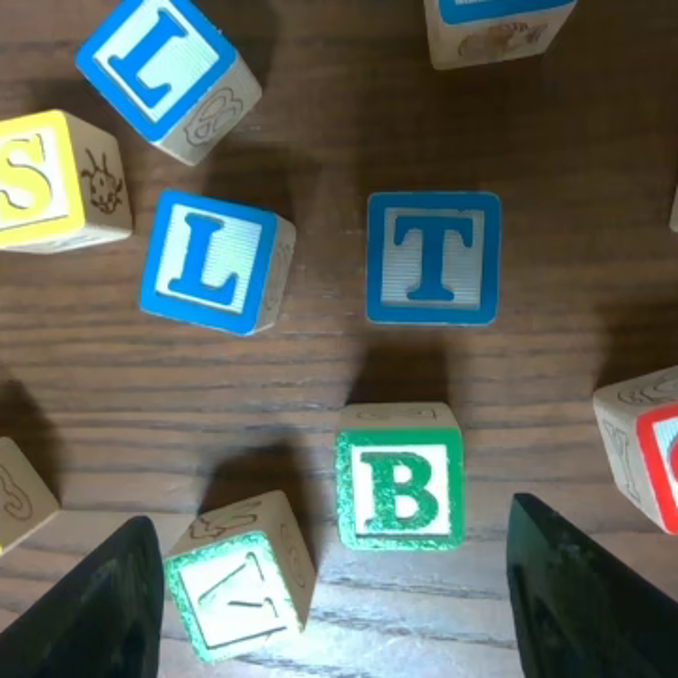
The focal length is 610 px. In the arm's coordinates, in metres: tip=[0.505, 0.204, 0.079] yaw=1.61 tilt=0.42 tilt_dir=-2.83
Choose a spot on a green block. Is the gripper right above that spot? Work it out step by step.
Green block: at (400, 449)
Spot straight below the gripper: (342, 474)
Offset right in the picture ≈ 0.014 m
Offset up in the picture ≈ 0.007 m
Picture right, in the arm's axes = (cos(yaw), sin(yaw)) = (cos(1.61), sin(1.61)) = (-0.039, 0.999)
Picture up, in the arm's axes = (-sin(yaw), cos(yaw)) = (-0.999, -0.039)
Move = offset right × picture right + offset up × picture up = 0.014 × (-0.039, 0.999) + 0.007 × (-0.999, -0.039) = (-0.008, 0.014) m
Goal = tip + move = (0.505, 0.204) + (-0.008, 0.014) = (0.497, 0.218) m
Distance to move = √((-0.008)² + 0.014²) = 0.016 m
Lined up (within 0.02 m)? 0.016 < 0.02, so yes
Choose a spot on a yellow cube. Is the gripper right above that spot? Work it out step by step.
Yellow cube: at (44, 177)
Spot straight below the gripper: (342, 474)
Offset right in the picture ≈ -0.073 m
Offset up in the picture ≈ 0.072 m
Picture right, in the arm's axes = (cos(yaw), sin(yaw)) = (cos(1.61), sin(1.61)) = (-0.039, 0.999)
Picture up, in the arm's axes = (-sin(yaw), cos(yaw)) = (-0.999, -0.039)
Move = offset right × picture right + offset up × picture up = -0.073 × (-0.039, 0.999) + 0.072 × (-0.999, -0.039) = (-0.069, -0.076) m
Goal = tip + move = (0.505, 0.204) + (-0.069, -0.076) = (0.436, 0.128) m
Distance to move = √((-0.069)² + (-0.076)²) = 0.103 m
Lined up (within 0.02 m)? 0.103 ≥ 0.02, so no
